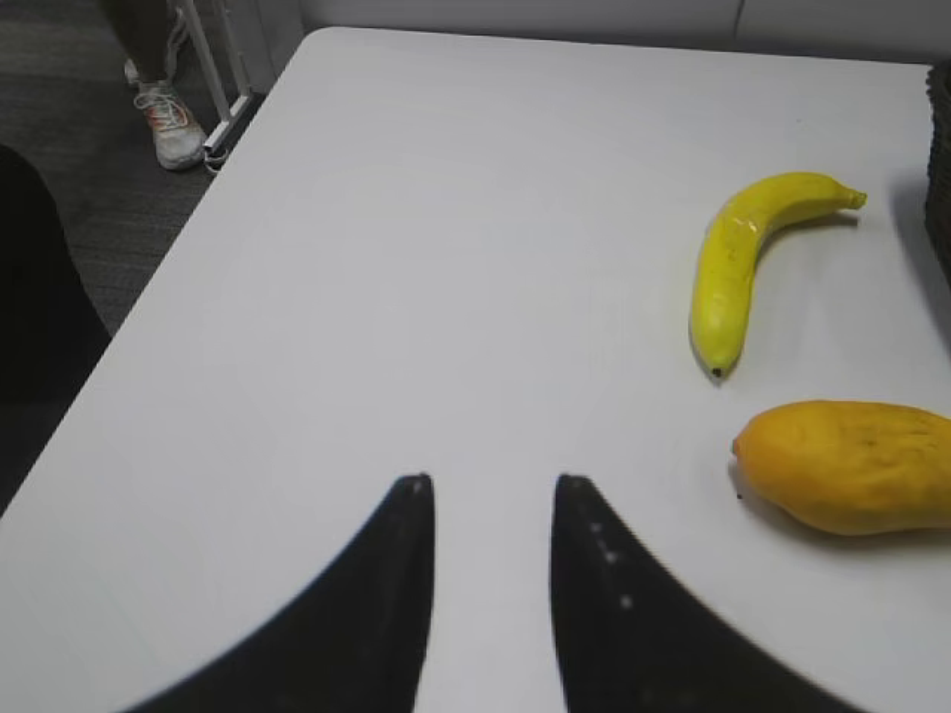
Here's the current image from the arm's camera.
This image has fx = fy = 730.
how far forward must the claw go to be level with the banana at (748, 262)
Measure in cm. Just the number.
29.0

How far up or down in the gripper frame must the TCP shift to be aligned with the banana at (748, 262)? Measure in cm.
3.2 down

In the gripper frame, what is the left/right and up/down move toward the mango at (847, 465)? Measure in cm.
14.7 right and 8.1 down

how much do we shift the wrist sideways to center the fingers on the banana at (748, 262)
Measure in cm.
14.4 right

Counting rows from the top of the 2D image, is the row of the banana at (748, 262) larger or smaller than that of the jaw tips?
smaller

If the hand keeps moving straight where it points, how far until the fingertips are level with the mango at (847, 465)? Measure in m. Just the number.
0.161

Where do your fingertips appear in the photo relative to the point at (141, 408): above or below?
below

